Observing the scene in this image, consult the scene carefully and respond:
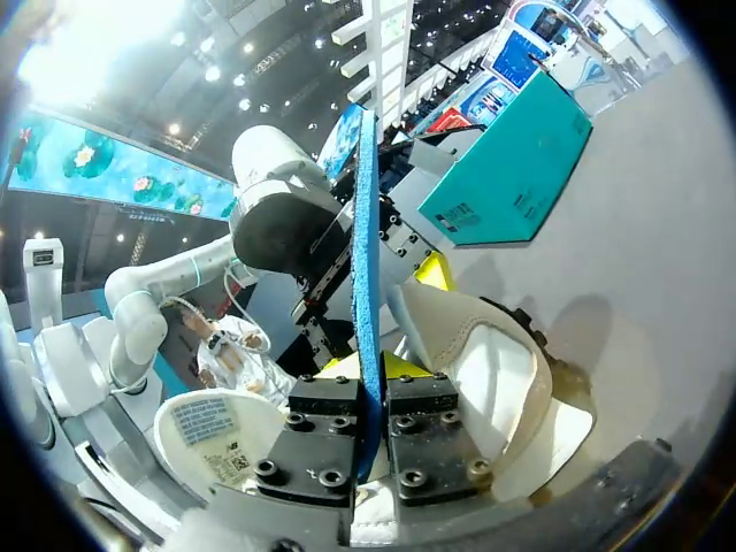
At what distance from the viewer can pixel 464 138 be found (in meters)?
2.436

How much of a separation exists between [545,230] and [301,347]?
273.6 cm

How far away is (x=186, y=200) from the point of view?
438.8 cm

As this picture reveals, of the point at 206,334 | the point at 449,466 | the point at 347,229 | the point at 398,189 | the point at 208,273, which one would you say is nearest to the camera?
the point at 449,466

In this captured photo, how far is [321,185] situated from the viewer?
0.832 feet

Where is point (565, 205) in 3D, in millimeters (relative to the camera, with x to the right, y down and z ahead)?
(248, -78, 236)

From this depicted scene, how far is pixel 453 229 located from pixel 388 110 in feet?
24.475

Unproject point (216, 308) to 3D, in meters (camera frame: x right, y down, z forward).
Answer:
(-3.859, 1.071, 5.079)

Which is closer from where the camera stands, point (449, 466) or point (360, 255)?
point (449, 466)

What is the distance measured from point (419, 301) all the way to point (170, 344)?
673.1 cm

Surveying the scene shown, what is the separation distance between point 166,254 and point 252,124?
159.09 inches

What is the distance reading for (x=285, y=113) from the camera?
16.480 feet

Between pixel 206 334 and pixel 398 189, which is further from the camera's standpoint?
pixel 398 189

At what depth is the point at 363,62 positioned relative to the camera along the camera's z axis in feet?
16.040

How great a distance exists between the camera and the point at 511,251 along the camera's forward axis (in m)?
0.306

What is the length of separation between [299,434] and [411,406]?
1.49 inches

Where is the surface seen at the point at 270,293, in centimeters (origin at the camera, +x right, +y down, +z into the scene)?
(-118.3, 32.8, 264.3)

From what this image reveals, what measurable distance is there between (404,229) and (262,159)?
0.188m

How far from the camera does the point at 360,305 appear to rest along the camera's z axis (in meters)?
0.088

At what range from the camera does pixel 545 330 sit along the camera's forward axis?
150 mm

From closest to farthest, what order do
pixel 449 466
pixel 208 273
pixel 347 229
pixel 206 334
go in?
pixel 449 466 < pixel 347 229 < pixel 208 273 < pixel 206 334

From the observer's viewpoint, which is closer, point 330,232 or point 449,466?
point 449,466

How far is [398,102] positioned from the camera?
625.7 centimetres
